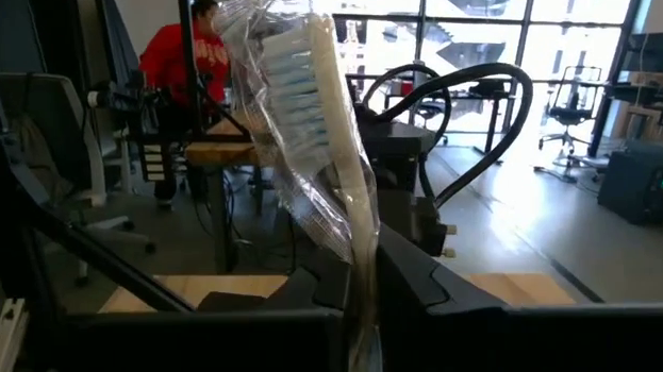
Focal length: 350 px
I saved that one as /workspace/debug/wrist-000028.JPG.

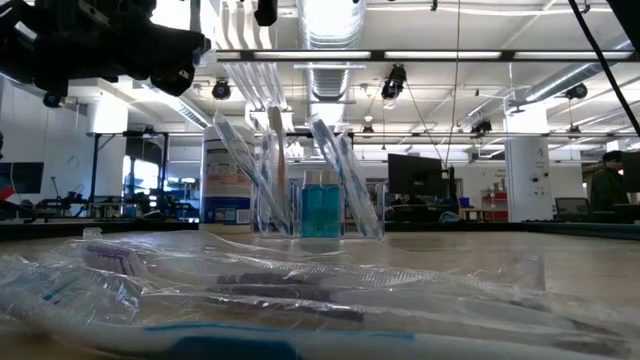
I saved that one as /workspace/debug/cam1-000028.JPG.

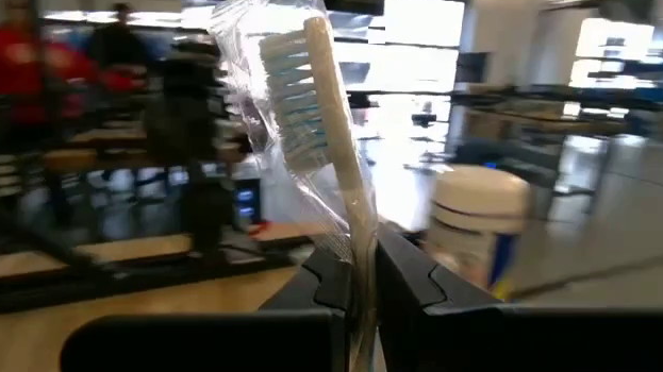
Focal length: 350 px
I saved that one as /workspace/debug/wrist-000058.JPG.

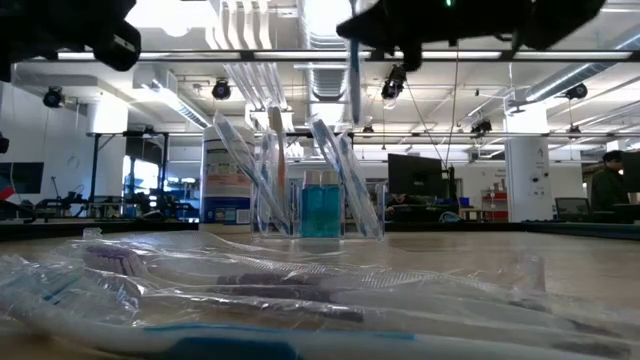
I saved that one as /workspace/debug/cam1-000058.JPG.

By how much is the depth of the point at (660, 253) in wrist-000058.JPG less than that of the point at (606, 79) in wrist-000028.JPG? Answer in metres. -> 1.40 m.
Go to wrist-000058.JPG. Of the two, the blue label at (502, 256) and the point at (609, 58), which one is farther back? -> The point at (609, 58).
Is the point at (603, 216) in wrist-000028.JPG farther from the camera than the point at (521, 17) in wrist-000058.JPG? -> No.
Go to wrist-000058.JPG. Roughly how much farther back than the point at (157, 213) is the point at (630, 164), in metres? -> 1.30 m.
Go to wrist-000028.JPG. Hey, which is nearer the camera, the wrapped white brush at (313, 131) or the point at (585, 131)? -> The wrapped white brush at (313, 131).
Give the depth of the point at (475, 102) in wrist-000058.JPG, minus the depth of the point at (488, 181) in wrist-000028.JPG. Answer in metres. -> 0.50 m.
